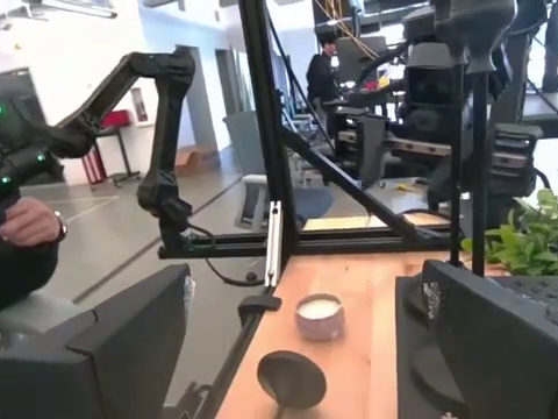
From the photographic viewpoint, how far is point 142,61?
0.653m

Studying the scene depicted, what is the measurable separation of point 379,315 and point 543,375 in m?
0.448

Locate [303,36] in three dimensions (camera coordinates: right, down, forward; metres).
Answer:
(0.290, -2.008, 4.373)

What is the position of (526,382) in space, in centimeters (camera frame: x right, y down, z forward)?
(4.6, 3.2, 7.0)

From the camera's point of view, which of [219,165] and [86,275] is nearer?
[86,275]

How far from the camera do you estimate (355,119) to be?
371mm

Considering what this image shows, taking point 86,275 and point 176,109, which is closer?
point 176,109

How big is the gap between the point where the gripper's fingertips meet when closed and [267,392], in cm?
29.8

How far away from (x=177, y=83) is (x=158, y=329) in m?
0.705

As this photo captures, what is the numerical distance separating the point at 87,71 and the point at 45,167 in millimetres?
5296

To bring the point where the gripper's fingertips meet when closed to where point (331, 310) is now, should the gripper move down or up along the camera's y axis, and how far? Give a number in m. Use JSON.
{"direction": "down", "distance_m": 0.108}

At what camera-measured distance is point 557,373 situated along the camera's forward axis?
0.063 meters

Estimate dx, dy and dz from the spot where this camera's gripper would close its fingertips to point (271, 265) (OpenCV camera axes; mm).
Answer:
(-22, 77, 532)

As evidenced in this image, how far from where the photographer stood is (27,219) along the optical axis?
2.158 feet

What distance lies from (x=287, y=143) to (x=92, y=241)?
119.20 inches

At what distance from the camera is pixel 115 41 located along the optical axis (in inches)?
200.42

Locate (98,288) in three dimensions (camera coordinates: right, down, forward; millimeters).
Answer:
(-1150, 499, 2374)

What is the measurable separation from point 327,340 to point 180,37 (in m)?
5.669

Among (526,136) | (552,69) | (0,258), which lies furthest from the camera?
(552,69)

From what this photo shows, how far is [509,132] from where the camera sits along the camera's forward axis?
32.4cm

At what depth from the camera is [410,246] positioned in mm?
652

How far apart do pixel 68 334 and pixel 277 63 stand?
0.632 metres

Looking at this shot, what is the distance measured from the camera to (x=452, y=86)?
0.328 m

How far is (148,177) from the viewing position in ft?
2.421

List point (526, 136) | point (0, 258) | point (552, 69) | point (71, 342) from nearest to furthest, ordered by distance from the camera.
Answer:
point (71, 342) → point (526, 136) → point (0, 258) → point (552, 69)

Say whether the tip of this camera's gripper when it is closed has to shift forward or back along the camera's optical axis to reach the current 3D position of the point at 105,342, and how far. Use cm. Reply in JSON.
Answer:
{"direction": "back", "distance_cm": 4.7}

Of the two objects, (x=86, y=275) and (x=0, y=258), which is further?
(x=86, y=275)
